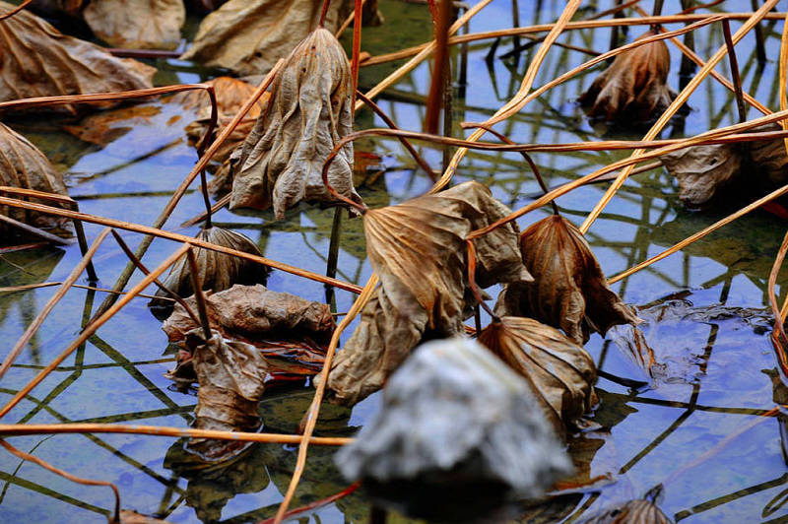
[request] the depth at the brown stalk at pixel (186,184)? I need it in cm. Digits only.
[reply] 138
